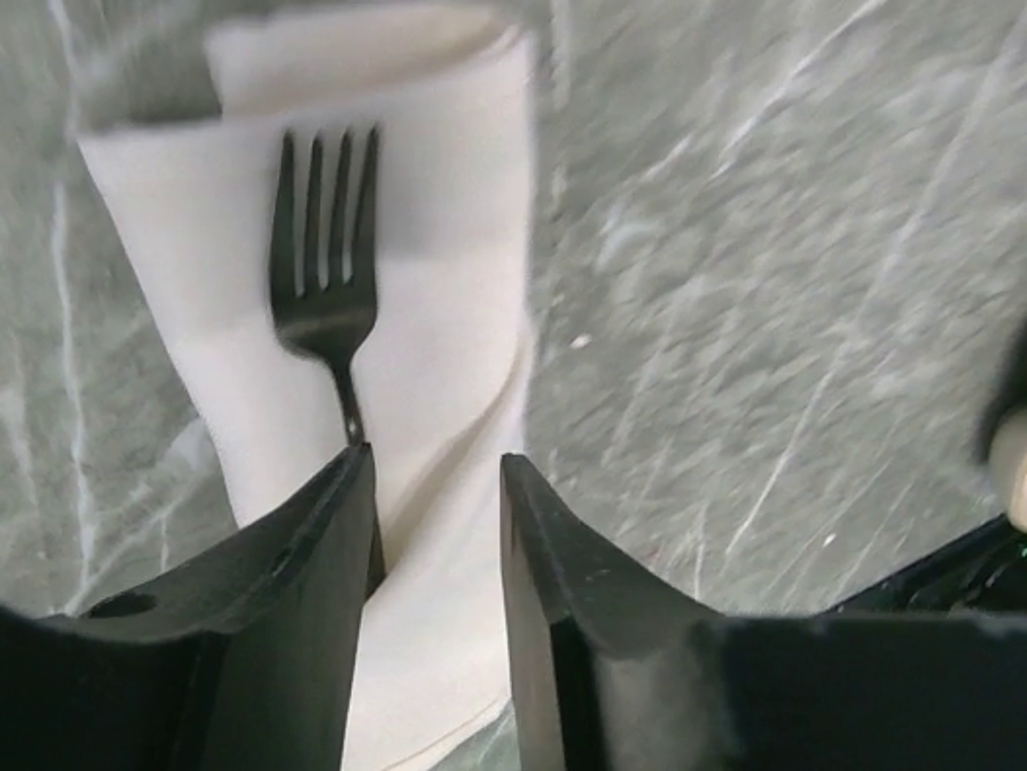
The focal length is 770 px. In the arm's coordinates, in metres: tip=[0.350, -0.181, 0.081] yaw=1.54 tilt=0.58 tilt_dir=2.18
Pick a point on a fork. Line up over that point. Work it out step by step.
Fork: pixel (323, 280)
Where the gripper would land: (342, 344)
Gap right in the image: about -0.004 m
Gap up in the image: about 0.019 m
Image right, in the arm's axes = (cos(yaw), sin(yaw)) = (cos(1.54), sin(1.54)) = (0.031, 1.000)
Image up, in the arm's axes = (-sin(yaw), cos(yaw)) = (-1.000, 0.031)
Move = gap right * image right + gap up * image up = -0.004 * (0.031, 1.000) + 0.019 * (-1.000, 0.031) = (-0.019, -0.003) m
New position = tip + move = (0.350, -0.181) + (-0.019, -0.003) = (0.331, -0.184) m
Length of the move = sqrt((-0.019)^2 + (-0.003)^2) = 0.019 m
Already lined up (within 0.02 m)? 0.019 < 0.02, so yes
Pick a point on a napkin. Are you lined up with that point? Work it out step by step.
Napkin: pixel (432, 67)
Where the gripper would land: (342, 344)
Gap right in the image: about 0.023 m
Gap up in the image: about 0.065 m
Image right, in the arm's axes = (cos(yaw), sin(yaw)) = (cos(1.54), sin(1.54)) = (0.031, 1.000)
Image up, in the arm's axes = (-sin(yaw), cos(yaw)) = (-1.000, 0.031)
Move = gap right * image right + gap up * image up = 0.023 * (0.031, 1.000) + 0.065 * (-1.000, 0.031) = (-0.064, 0.025) m
New position = tip + move = (0.350, -0.181) + (-0.064, 0.025) = (0.286, -0.156) m
Length of the move = sqrt((-0.064)^2 + 0.025^2) = 0.069 m
Lined up (within 0.02 m)? 0.069 >= 0.02, so no
